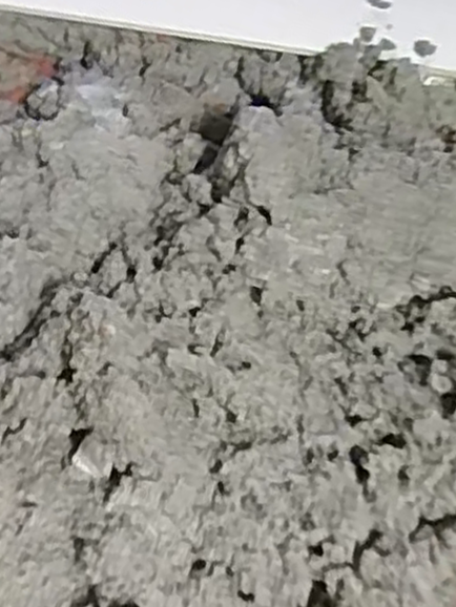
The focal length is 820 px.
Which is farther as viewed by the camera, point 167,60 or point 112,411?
point 167,60

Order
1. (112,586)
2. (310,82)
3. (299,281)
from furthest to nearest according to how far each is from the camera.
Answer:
1. (310,82)
2. (299,281)
3. (112,586)

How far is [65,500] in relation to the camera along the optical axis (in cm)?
35.2

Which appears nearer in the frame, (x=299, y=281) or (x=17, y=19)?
(x=299, y=281)

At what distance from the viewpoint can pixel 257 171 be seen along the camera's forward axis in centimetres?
44.8

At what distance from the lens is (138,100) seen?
1.627ft

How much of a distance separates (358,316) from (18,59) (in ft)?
0.916

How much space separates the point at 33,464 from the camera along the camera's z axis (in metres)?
0.356

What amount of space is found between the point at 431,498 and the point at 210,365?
0.408 ft

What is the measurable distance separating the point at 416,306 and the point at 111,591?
0.747 feet

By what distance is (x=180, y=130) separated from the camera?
498mm

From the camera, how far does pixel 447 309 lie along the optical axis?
1.496 feet

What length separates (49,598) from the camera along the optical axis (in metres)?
0.327

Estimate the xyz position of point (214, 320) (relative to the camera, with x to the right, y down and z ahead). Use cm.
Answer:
(-0.7, 0.8, 41.6)

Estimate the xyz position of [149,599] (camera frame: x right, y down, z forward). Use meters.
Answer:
(-0.032, 0.117, 0.336)

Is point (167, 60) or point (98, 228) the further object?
point (167, 60)

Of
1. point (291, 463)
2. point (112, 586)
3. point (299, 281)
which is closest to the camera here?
point (112, 586)

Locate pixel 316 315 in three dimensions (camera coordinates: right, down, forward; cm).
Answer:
(4.7, 0.6, 44.9)

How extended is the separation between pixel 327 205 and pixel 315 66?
101 mm

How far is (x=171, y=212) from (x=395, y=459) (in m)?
0.177

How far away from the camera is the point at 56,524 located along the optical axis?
345mm

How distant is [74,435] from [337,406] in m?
0.143

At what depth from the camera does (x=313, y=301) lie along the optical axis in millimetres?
447
